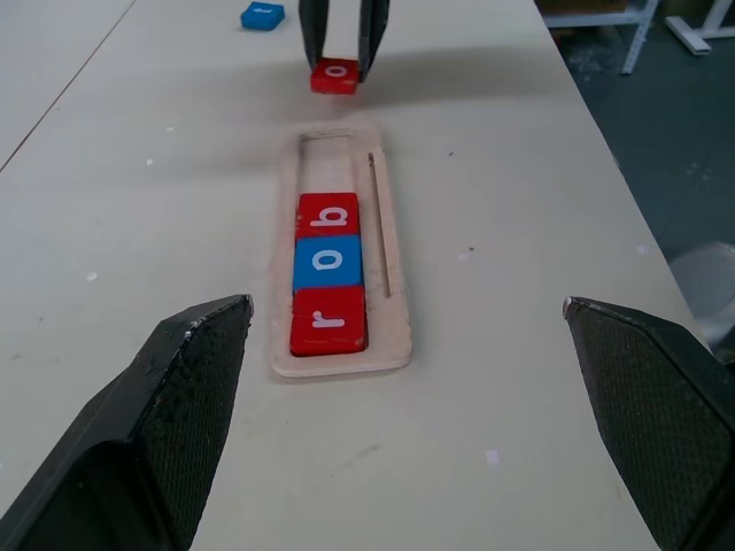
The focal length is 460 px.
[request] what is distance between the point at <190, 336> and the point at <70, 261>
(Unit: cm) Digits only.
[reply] 19.5
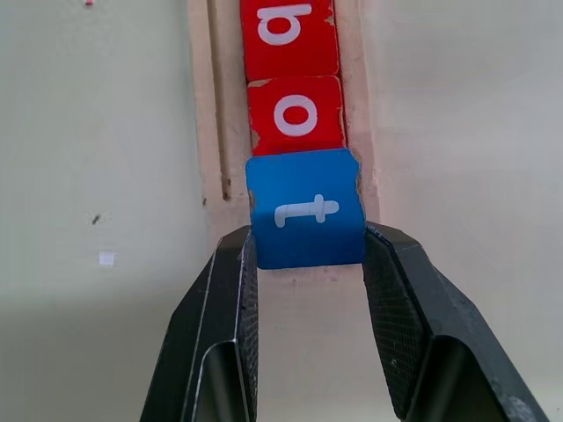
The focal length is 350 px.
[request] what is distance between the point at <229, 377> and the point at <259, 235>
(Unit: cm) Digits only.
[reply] 4.0
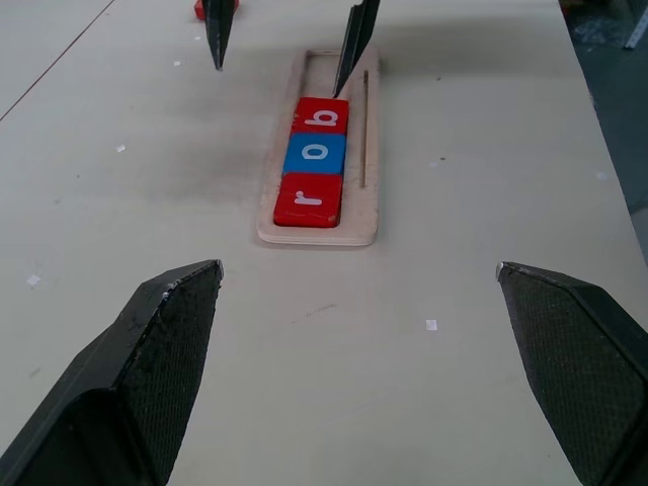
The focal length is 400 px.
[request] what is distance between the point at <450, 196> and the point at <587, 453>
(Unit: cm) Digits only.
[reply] 14.8
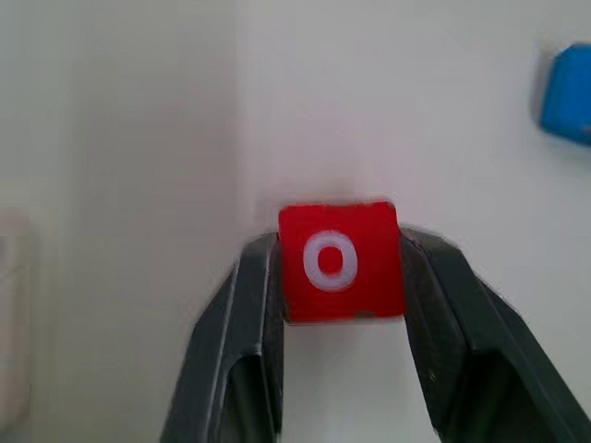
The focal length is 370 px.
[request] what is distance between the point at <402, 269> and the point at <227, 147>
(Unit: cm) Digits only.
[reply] 6.4
